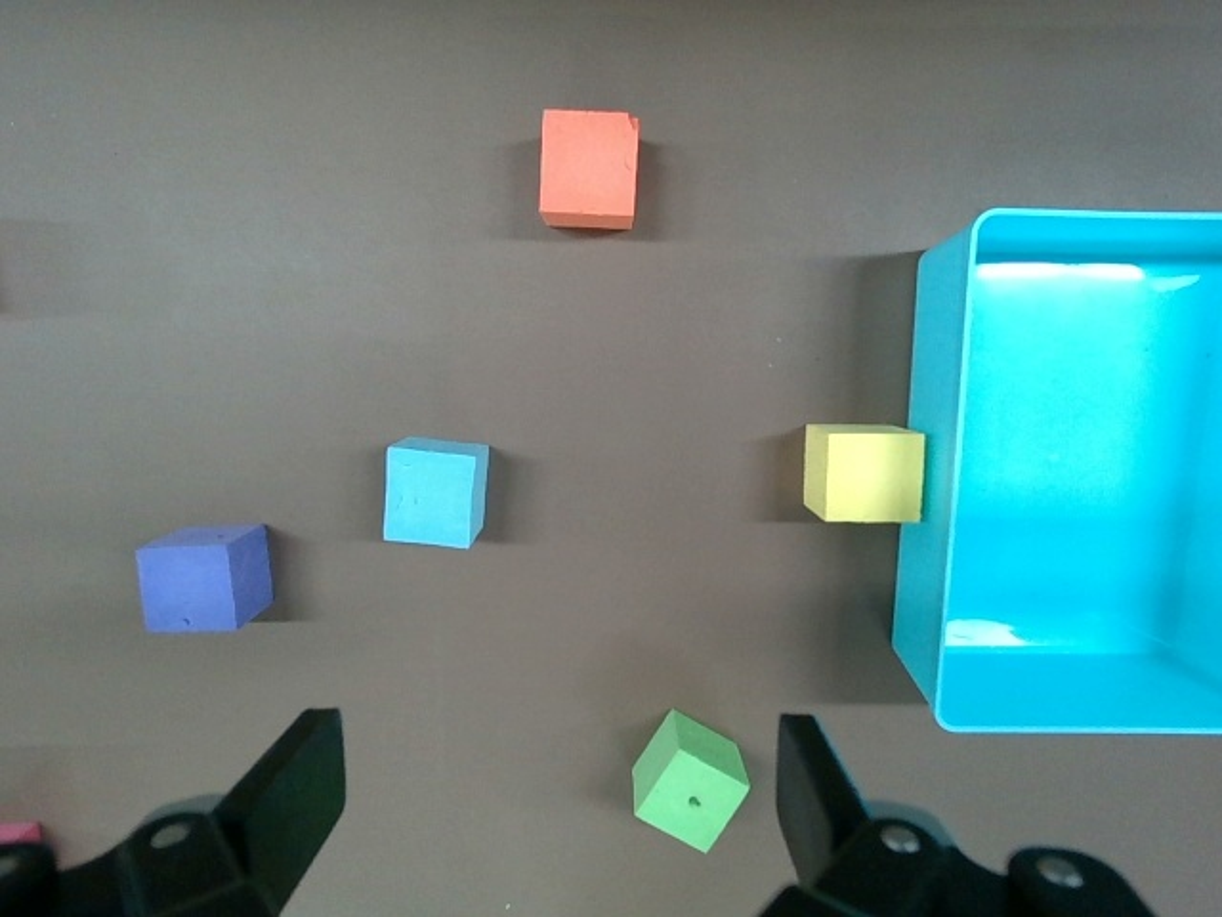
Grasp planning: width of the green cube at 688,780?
8.1 cm
